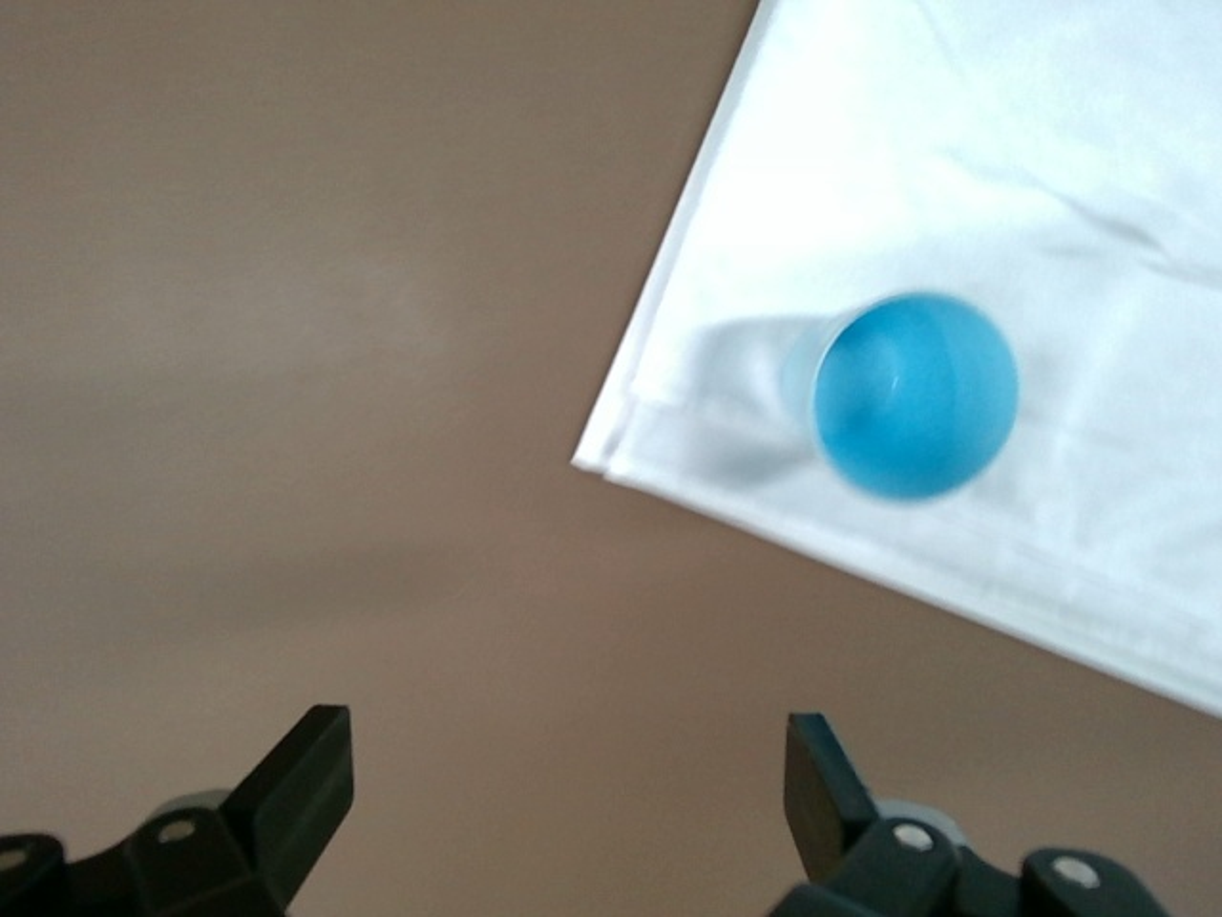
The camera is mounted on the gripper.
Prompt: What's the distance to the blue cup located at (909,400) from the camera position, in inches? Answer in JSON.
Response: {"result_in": 13.1}

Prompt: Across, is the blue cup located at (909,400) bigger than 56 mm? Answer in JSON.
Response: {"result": true}

